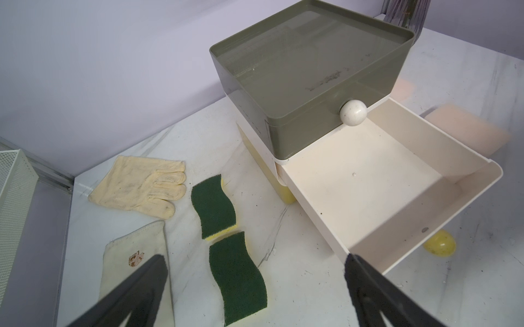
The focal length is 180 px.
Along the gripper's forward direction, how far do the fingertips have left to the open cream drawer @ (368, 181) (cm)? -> 17.0
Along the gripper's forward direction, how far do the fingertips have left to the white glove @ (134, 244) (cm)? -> 20.0
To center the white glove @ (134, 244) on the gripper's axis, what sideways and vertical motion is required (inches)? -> 9.8 left, then 8.8 down
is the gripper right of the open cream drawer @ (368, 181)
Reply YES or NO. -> NO.
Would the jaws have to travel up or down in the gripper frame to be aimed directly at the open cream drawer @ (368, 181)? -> down
